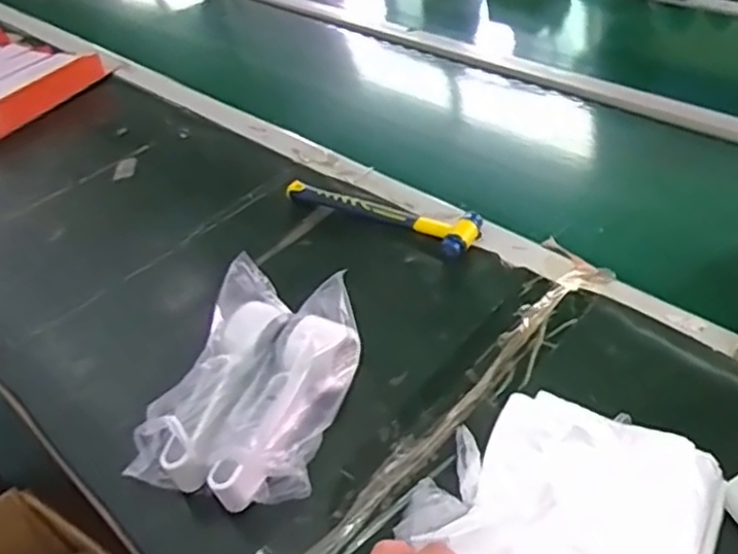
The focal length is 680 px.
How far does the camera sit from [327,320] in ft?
1.952

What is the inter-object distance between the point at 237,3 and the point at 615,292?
47.46 inches

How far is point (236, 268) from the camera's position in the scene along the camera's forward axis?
618 mm

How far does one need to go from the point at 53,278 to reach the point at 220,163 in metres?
0.249

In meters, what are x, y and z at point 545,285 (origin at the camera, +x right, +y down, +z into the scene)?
(0.174, 0.008, 0.655)

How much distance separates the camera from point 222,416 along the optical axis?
21.90 inches

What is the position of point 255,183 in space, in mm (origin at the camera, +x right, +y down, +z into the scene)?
(-138, -118, 871)

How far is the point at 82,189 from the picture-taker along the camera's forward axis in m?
0.929

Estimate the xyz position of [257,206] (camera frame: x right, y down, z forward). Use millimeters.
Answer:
(-129, -86, 831)

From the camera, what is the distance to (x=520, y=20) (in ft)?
4.625

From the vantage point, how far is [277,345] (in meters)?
0.596

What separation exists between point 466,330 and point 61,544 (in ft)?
2.313

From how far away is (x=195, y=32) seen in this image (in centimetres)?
159.2

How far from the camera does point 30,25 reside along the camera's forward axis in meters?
1.450

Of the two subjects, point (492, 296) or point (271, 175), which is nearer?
point (492, 296)

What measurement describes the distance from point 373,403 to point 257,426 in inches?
4.56

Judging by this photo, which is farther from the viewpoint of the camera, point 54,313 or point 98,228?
point 98,228

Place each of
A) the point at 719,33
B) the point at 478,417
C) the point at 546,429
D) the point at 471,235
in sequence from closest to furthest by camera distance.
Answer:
the point at 546,429 < the point at 478,417 < the point at 471,235 < the point at 719,33

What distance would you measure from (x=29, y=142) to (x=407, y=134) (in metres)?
1.003

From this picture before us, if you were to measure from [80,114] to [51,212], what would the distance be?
0.284 metres

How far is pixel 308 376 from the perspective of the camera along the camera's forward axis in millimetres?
551

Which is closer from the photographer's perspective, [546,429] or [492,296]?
[546,429]

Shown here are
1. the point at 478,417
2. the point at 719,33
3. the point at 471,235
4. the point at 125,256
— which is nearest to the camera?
the point at 478,417
